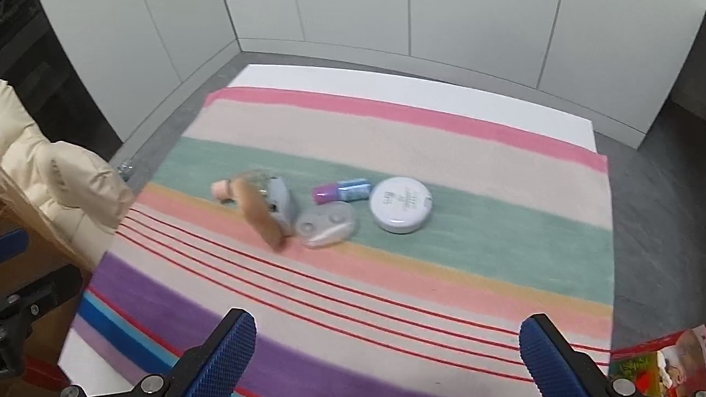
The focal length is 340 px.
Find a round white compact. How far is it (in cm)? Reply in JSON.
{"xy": [400, 202], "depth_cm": 30.5}
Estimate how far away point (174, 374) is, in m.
0.07
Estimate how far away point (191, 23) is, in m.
1.07
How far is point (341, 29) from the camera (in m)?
1.12
